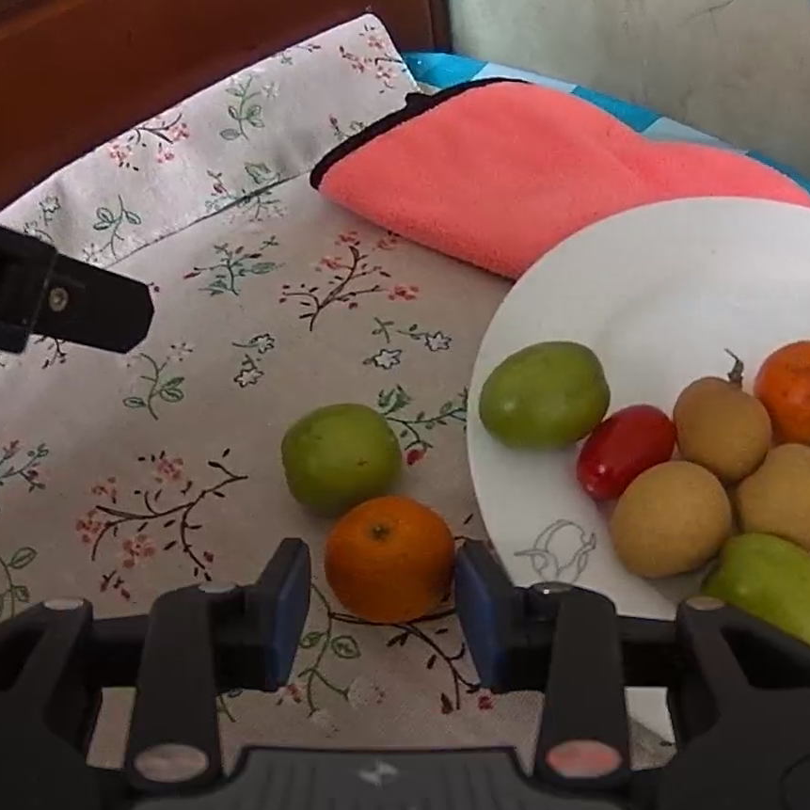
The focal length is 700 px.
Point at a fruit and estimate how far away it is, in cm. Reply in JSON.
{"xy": [545, 398], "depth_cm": 17.2}
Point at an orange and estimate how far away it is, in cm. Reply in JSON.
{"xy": [388, 559], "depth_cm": 13.7}
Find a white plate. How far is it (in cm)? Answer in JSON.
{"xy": [659, 287], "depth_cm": 22.3}
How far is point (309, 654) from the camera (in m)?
0.17
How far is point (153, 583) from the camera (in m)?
0.19
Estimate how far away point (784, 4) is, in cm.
25.9
